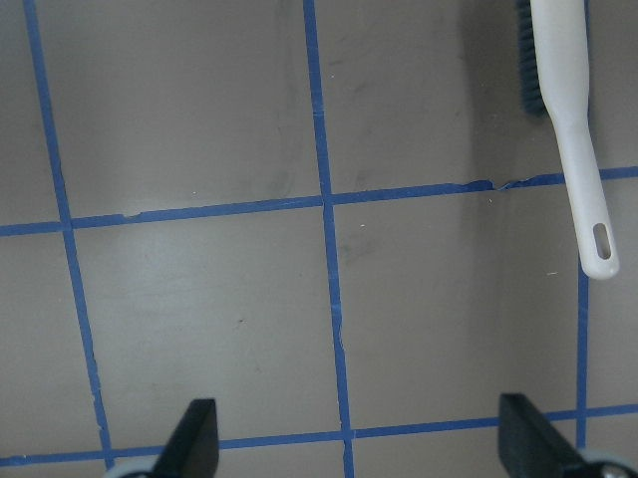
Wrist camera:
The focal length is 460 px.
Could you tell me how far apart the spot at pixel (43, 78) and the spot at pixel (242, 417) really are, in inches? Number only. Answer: 14.6
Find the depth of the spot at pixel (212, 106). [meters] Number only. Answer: 0.413
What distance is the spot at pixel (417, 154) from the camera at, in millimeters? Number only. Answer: 421
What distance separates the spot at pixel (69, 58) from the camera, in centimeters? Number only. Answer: 40.6
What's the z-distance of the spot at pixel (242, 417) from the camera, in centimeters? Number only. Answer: 46.7
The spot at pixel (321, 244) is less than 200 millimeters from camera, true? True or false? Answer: False
